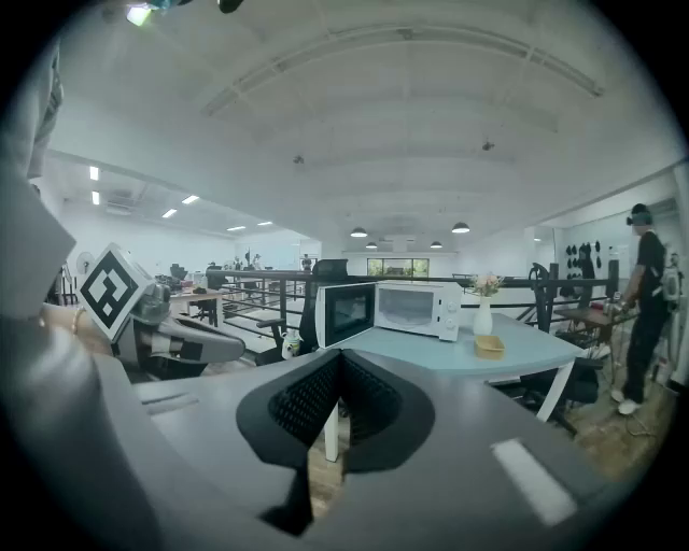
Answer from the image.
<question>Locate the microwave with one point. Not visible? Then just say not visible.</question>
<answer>(415,306)</answer>
